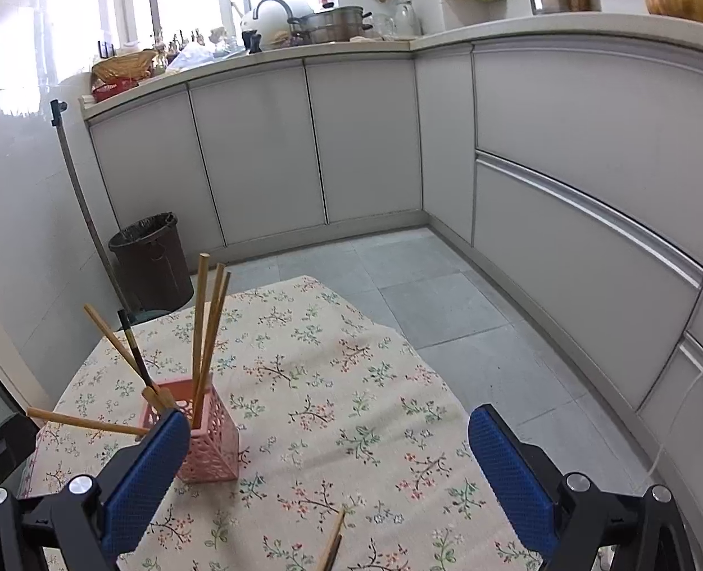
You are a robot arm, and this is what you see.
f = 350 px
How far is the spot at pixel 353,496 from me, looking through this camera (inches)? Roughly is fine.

12 inches from the camera.

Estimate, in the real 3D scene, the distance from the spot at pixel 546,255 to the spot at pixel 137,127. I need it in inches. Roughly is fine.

approx 52 inches

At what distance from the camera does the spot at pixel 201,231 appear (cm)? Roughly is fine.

The spot at pixel 201,231 sits about 122 centimetres away.

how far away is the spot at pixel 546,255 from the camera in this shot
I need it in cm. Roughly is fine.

Estimated at 74 centimetres.

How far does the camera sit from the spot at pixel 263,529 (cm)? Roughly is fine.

About 26 centimetres from the camera.

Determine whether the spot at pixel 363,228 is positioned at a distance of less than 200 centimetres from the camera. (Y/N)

Y.

